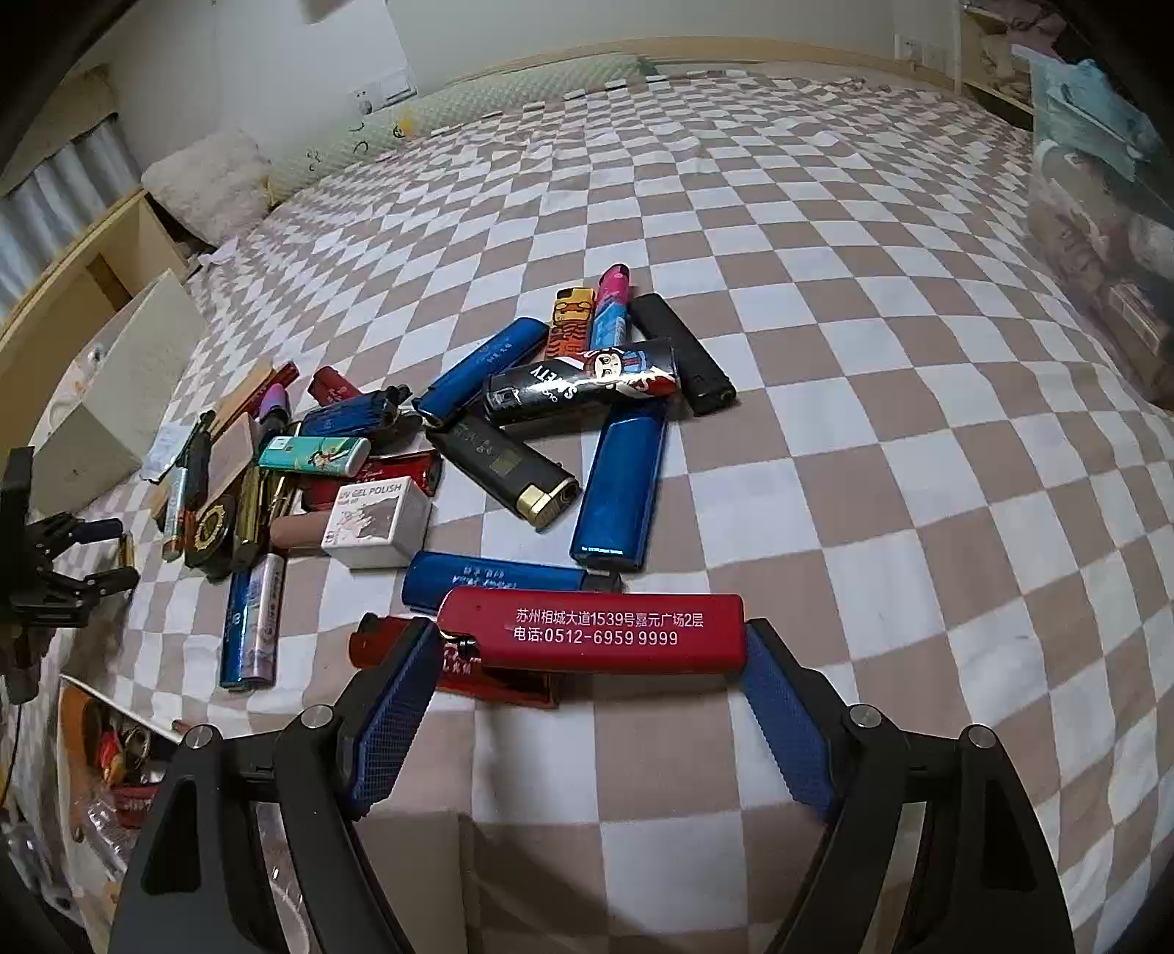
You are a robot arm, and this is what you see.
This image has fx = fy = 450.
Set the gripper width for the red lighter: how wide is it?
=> 20 mm.
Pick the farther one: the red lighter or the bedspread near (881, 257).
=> The bedspread.
